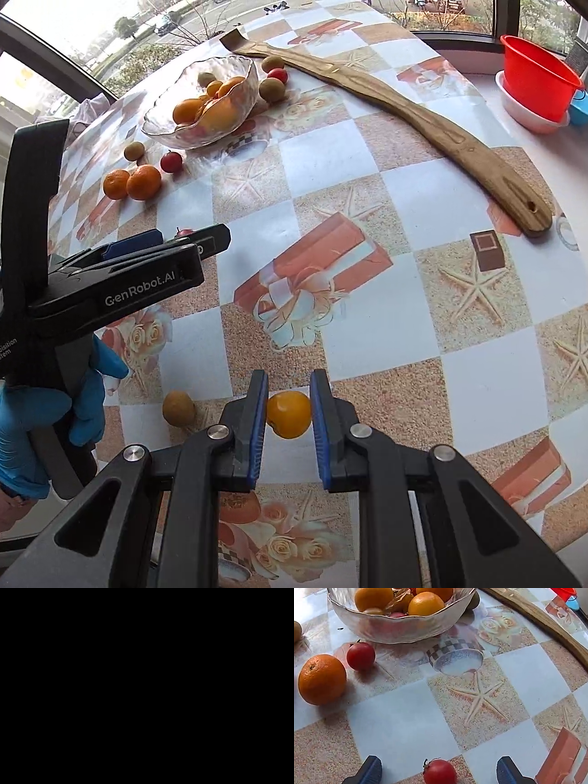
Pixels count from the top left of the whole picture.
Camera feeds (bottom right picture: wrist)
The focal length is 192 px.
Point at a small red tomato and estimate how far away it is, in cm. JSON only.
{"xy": [440, 774], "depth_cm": 10.8}
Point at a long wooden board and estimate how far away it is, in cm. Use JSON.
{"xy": [558, 635], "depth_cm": 17.8}
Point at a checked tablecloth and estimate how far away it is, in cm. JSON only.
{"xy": [405, 719], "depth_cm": 13.5}
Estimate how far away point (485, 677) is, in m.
0.155
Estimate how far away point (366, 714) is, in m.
0.133
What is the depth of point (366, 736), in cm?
12.7
